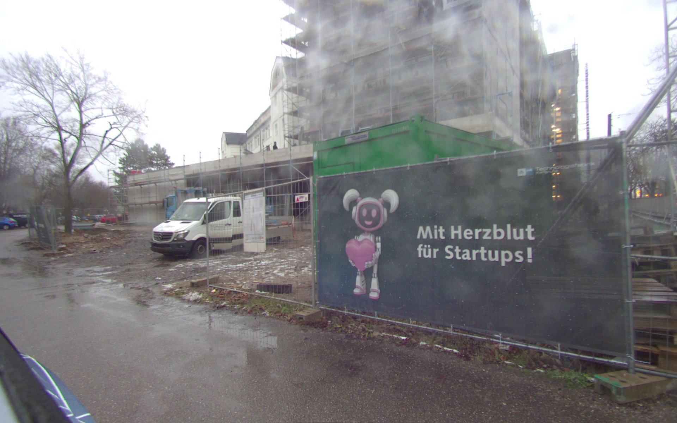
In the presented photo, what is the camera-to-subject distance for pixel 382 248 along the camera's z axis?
4.24m

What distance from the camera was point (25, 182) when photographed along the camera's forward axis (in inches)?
2184

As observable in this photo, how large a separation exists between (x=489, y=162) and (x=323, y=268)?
495cm

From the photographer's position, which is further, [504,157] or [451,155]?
[504,157]

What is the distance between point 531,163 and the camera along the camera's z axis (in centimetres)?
805

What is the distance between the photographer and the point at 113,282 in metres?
8.59

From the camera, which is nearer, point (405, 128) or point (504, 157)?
point (405, 128)

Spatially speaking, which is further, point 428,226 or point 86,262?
point 86,262

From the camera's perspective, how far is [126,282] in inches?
335

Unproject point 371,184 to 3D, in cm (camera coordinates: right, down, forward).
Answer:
(48, -31, 442)

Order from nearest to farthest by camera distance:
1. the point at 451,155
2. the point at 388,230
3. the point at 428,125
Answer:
the point at 388,230 → the point at 428,125 → the point at 451,155

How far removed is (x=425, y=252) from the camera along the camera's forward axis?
3.96 meters

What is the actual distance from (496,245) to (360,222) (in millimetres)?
1666

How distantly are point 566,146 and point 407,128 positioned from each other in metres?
72.2

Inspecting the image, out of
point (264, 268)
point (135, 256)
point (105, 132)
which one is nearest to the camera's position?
point (264, 268)

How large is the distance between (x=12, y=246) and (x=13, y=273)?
1105 cm

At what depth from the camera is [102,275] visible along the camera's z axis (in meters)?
9.64

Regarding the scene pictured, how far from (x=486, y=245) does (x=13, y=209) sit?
69.0 m

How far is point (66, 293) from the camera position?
7318 mm

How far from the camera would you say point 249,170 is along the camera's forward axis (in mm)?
29919

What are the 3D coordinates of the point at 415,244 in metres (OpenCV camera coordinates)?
(0.93, 0.38, 4.02)

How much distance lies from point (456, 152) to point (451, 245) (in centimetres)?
251

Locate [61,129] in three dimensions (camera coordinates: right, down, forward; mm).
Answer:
(-15039, -4355, 19500)
